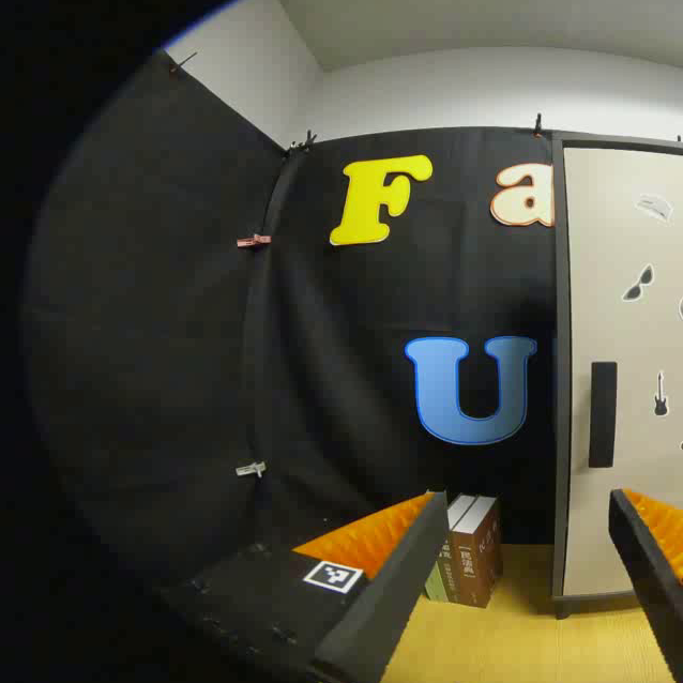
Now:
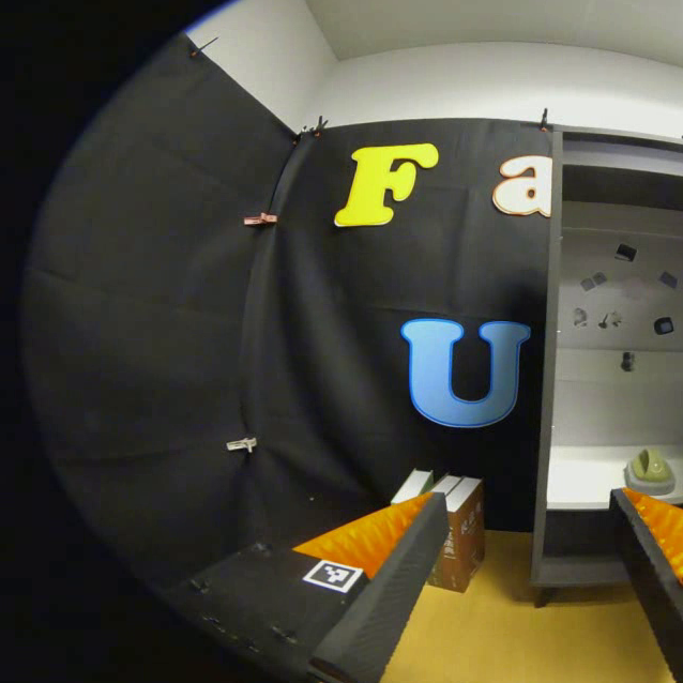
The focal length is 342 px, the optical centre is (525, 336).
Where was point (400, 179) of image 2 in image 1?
[395, 193]
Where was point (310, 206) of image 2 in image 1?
[304, 224]
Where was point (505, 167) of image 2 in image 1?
[502, 177]
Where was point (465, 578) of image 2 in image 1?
[485, 594]
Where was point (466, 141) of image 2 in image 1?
[459, 151]
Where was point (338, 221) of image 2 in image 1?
[334, 239]
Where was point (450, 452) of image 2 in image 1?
[461, 471]
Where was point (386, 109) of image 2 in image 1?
[377, 121]
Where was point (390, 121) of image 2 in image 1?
[380, 133]
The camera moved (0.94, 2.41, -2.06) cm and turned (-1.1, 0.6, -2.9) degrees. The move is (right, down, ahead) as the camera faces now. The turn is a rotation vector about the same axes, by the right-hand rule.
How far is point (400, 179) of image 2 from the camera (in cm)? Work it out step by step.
Match in image 1: (395, 193)
Lens distortion: too large to triangulate
Depth: about 85.3 cm
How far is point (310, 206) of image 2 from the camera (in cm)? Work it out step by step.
Match in image 1: (304, 224)
Lens distortion: too large to triangulate
Depth: about 80.8 cm
